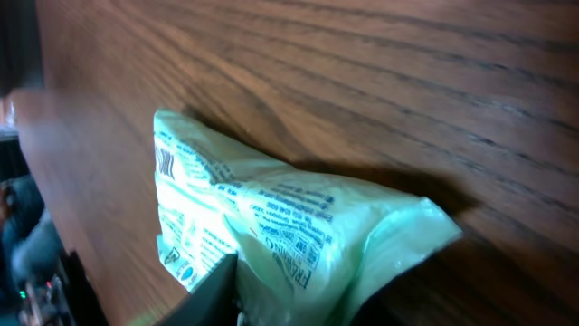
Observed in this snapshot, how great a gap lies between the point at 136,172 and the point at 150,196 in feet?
0.08

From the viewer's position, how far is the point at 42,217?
1573 millimetres

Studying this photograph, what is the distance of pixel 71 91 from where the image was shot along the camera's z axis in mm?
288

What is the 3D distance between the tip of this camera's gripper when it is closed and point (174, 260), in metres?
0.07

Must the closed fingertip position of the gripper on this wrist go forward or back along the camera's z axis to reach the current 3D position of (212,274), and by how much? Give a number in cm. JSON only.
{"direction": "back", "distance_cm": 1.9}

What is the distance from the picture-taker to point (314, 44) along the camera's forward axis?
0.09m

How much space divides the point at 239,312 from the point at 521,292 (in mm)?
71

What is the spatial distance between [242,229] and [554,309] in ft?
0.26

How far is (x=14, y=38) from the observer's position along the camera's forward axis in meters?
0.33

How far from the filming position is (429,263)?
0.256 feet

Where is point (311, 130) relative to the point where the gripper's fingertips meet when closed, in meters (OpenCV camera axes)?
(0.008, -0.045, 0.002)

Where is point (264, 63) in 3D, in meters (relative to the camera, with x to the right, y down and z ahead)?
(-0.008, -0.035, 0.106)

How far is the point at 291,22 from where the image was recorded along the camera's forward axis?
0.10 meters

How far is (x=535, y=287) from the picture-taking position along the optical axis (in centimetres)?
6.3

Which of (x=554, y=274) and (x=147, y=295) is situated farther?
(x=147, y=295)

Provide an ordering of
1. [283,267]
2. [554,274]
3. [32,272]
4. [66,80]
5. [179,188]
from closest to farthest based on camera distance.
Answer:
[554,274], [283,267], [179,188], [66,80], [32,272]

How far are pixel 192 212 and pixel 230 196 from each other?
0.098 ft

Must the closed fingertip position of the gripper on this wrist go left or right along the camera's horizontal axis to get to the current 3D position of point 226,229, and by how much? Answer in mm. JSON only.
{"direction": "left", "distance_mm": 20}

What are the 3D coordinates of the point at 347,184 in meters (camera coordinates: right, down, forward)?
(0.017, 0.006, 0.082)

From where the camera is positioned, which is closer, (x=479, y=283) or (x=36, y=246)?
(x=479, y=283)

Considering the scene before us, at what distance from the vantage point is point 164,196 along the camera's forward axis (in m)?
0.14

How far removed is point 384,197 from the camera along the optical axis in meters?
0.07

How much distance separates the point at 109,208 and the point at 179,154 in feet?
0.63

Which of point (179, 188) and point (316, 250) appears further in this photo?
point (179, 188)

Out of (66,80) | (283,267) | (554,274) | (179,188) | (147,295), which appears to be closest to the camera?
(554,274)

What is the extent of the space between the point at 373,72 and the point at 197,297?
0.233 feet

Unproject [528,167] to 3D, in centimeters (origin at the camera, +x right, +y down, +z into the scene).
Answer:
(5.1, 0.1, 6.1)
